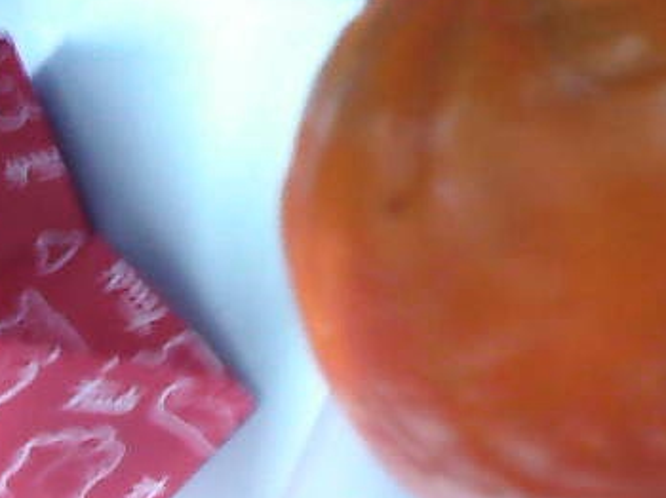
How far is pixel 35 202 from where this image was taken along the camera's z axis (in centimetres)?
16.3

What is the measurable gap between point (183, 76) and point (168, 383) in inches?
2.80

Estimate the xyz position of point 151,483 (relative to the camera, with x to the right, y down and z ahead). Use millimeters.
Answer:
(-33, 43, 160)

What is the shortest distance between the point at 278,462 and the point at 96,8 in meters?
0.11

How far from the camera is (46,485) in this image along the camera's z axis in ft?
0.47

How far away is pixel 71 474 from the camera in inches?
5.75

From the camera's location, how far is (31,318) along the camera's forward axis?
0.454ft

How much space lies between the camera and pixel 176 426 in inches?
6.02

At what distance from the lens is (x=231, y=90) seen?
0.581 feet

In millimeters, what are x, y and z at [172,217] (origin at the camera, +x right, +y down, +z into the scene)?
(-33, -6, 180)

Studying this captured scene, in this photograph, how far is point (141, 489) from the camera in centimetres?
16.0

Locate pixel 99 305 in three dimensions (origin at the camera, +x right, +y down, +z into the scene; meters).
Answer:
(-0.039, 0.009, 0.147)

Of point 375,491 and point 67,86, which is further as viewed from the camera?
point 67,86

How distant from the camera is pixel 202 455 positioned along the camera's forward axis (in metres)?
0.16

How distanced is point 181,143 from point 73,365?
0.213 ft

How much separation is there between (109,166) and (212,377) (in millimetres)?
63

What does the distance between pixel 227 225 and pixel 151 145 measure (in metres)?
0.03

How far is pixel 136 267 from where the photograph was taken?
182mm

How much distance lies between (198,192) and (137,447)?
0.05 meters
